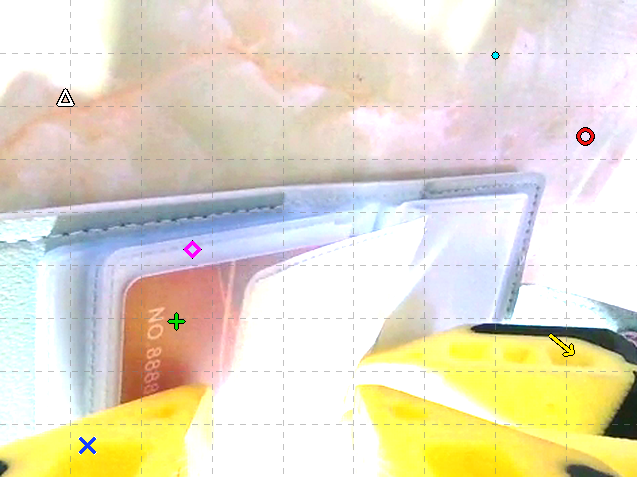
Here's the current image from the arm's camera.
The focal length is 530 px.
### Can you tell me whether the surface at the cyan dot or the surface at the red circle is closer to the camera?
The surface at the cyan dot

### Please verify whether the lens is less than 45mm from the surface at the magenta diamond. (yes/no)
No

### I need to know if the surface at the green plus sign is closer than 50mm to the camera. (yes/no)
No

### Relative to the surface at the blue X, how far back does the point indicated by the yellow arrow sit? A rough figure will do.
Around 67mm

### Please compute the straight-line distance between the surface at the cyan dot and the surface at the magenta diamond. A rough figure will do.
Around 100mm

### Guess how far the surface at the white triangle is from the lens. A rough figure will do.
Around 73mm

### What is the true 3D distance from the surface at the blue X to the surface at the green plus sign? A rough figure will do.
Around 23mm

